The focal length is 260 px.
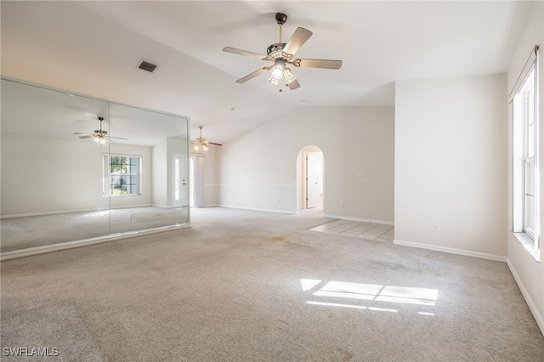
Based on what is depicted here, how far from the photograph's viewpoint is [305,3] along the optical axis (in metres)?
2.62

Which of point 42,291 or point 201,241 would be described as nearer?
point 42,291

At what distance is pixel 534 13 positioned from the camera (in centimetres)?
231

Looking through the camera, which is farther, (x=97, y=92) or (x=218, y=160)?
(x=218, y=160)

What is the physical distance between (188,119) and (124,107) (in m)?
1.49

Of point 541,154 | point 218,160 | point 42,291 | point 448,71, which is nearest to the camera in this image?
point 541,154

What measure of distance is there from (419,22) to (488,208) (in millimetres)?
2825

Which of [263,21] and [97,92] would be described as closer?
[263,21]

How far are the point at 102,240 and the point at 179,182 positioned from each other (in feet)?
6.98

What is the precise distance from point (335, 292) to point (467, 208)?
2.73 meters

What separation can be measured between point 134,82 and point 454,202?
592cm

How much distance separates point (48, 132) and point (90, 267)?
246cm

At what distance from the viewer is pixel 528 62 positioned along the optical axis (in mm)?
2469

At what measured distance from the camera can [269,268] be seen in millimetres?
3301

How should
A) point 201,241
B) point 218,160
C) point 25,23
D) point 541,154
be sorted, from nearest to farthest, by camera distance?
point 541,154, point 25,23, point 201,241, point 218,160

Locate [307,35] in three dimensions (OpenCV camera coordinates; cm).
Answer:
(34, -141, 247)

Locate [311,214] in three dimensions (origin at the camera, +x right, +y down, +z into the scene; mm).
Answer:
(1247, 1060, 8070)

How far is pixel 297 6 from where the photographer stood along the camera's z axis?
2.68 meters

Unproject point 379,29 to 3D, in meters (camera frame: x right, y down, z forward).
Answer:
(1.23, -1.73, 2.92)

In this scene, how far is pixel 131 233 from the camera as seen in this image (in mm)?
5020

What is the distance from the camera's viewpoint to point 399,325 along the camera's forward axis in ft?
6.72

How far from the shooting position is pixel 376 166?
6.65 m

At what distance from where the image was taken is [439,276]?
3074 millimetres
